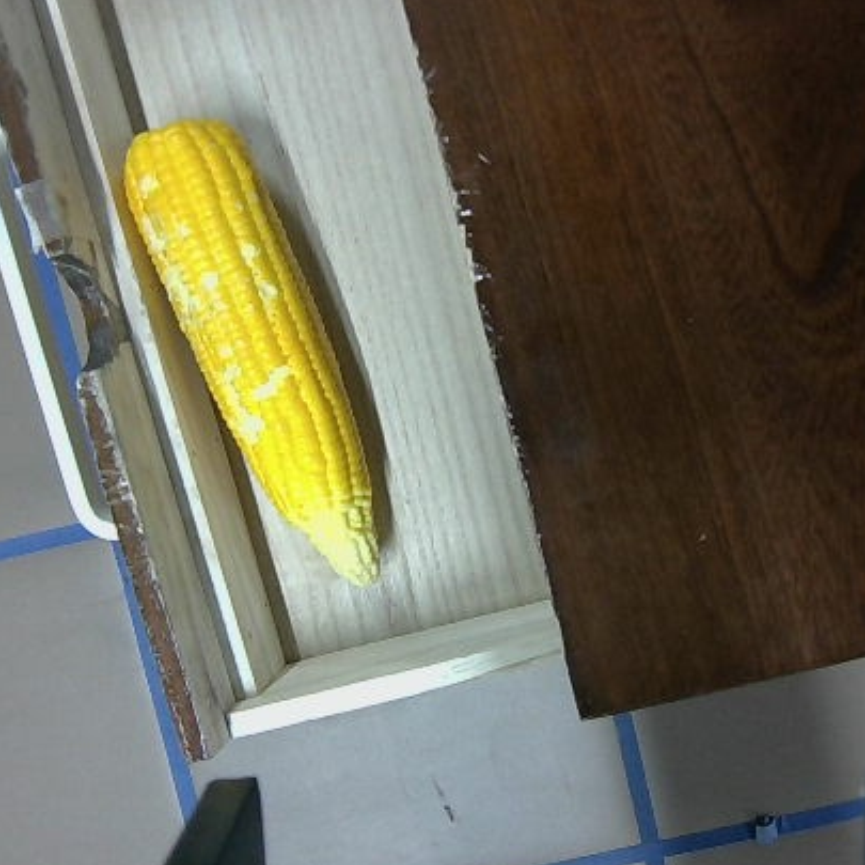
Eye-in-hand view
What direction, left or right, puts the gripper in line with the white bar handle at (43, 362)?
left
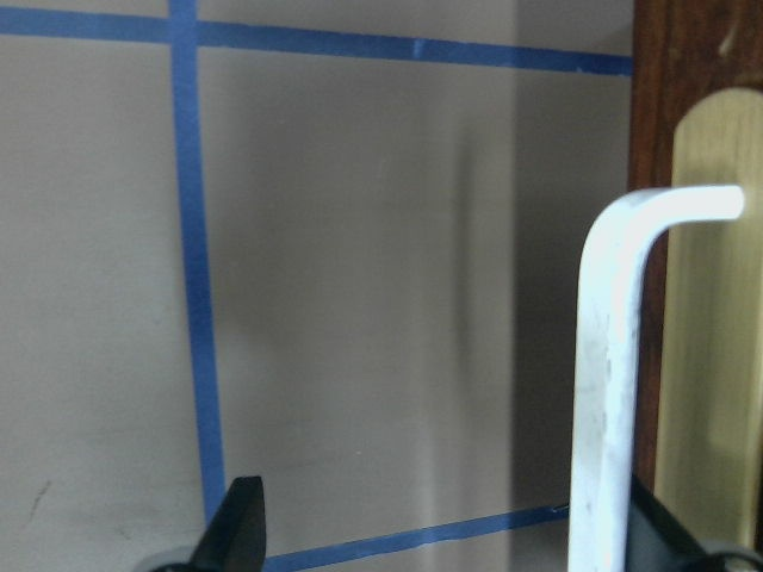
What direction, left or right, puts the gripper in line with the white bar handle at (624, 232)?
right
